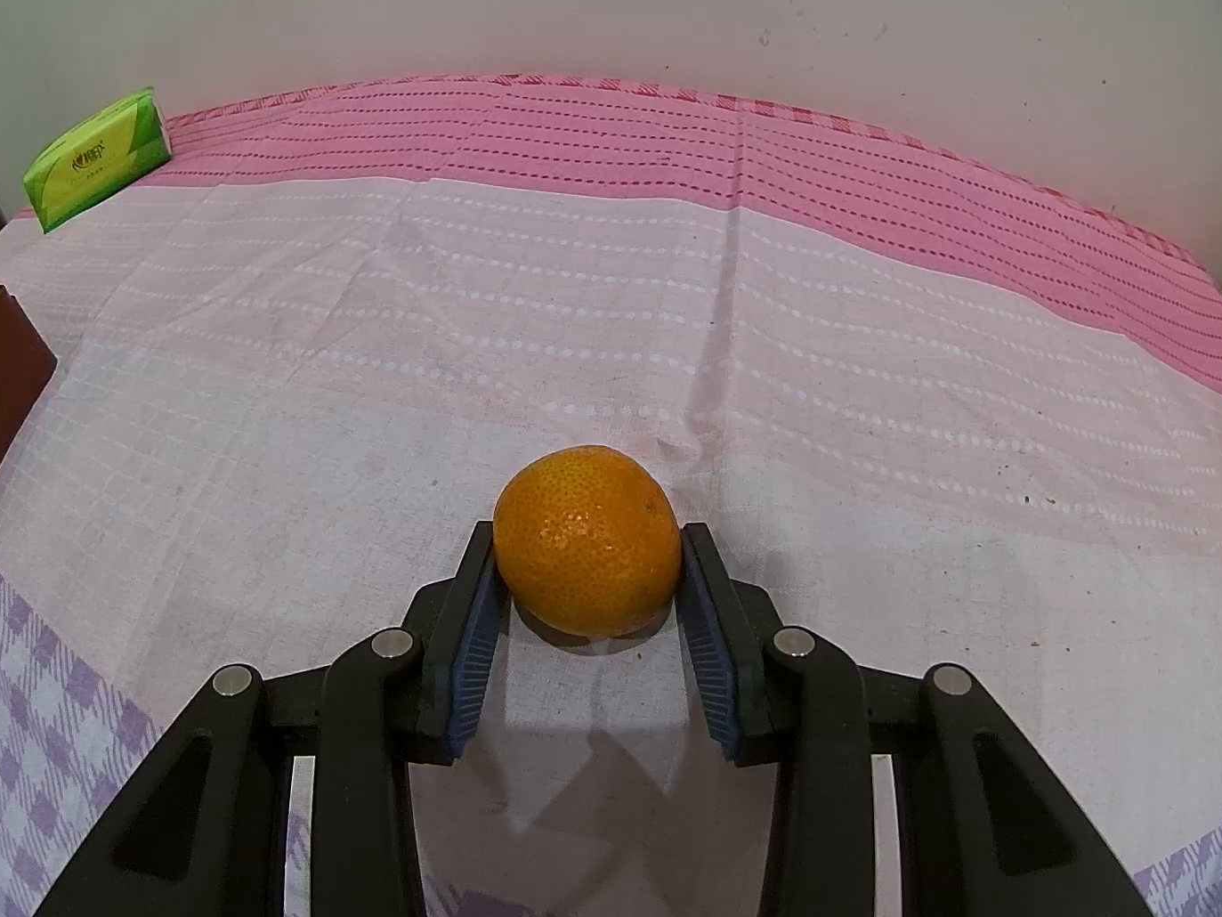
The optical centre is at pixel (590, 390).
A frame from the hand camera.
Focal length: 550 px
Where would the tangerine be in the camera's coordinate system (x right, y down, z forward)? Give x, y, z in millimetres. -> (0, 25, 95)
